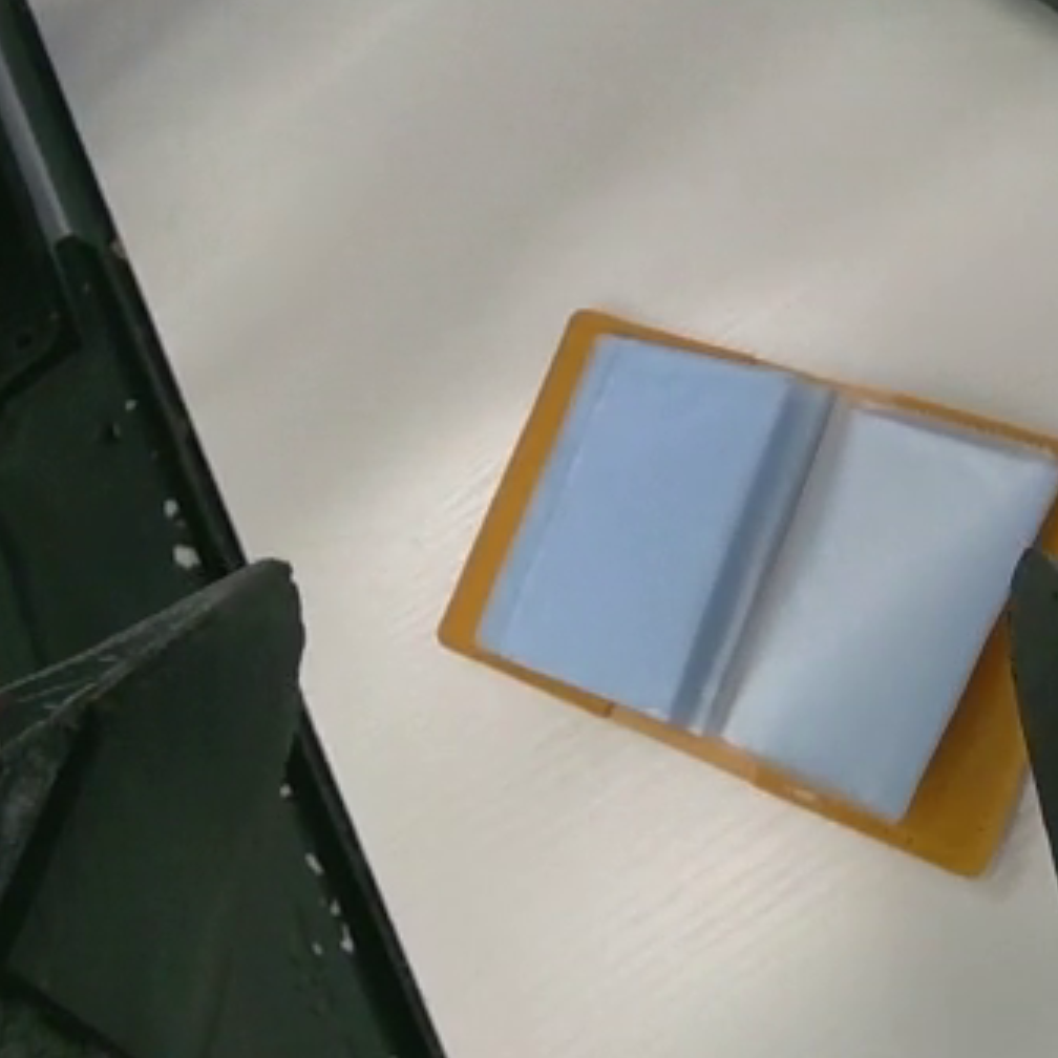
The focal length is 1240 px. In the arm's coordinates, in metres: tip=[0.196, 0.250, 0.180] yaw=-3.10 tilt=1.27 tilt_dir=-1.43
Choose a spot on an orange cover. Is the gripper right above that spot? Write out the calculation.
Orange cover: pixel (974, 785)
Going straight down, the gripper lands at: (872, 742)
Gap right in the image ≈ 0.022 m
Gap up in the image ≈ -0.010 m
Image right, in the arm's axes = (cos(yaw), sin(yaw)) = (cos(-3.10), sin(-3.10)) = (-0.999, -0.042)
Image up, in the arm's axes = (-sin(yaw), cos(yaw)) = (0.042, -0.999)
Move = gap right × image right + gap up × image up = 0.022 × (-0.999, -0.042) + (-0.010) × (0.042, -0.999) = (-0.022, 0.009) m
Goal = tip + move = (0.196, 0.250) + (-0.022, 0.009) = (0.174, 0.259) m
Distance to move = √((-0.022)² + 0.009²) = 0.024 m
Lined up (within 0.02 m)? 0.024 ≥ 0.02, so no
